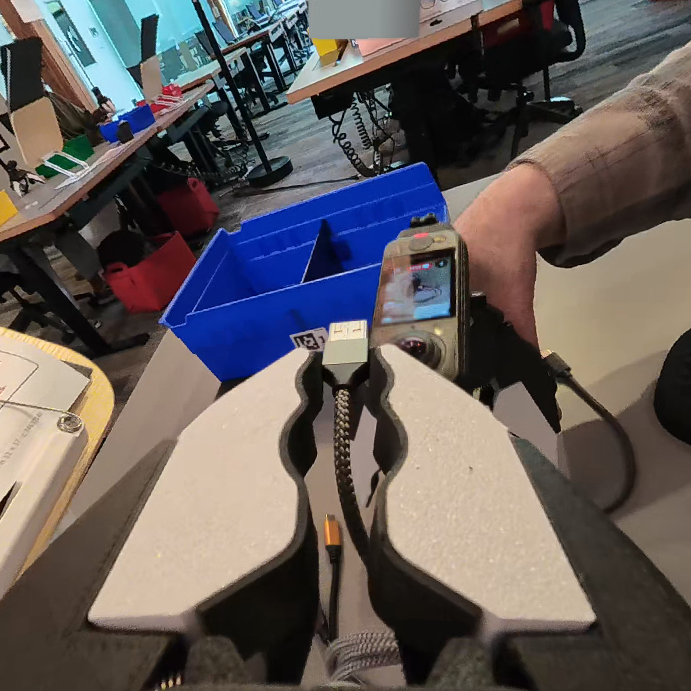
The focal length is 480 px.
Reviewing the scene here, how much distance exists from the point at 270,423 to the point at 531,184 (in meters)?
0.27

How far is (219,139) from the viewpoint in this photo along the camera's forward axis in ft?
15.18

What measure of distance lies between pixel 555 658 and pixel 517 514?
2.3 centimetres

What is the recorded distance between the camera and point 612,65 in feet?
10.33

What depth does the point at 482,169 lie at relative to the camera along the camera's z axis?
264.4 centimetres

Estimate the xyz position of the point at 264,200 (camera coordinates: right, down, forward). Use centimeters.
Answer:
(-59.1, -101.3, 359.5)

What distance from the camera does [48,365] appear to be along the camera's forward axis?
0.925ft

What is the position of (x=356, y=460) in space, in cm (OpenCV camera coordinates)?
(0.7, 8.1, 32.2)

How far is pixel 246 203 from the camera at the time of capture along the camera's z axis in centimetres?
367.5

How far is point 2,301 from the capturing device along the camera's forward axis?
375.5cm

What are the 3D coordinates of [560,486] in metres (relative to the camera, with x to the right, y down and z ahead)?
(0.037, 0.025, 0.081)

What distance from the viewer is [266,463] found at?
0.280ft

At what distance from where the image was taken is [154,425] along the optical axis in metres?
0.55

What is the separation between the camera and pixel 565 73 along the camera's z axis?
10.970 ft
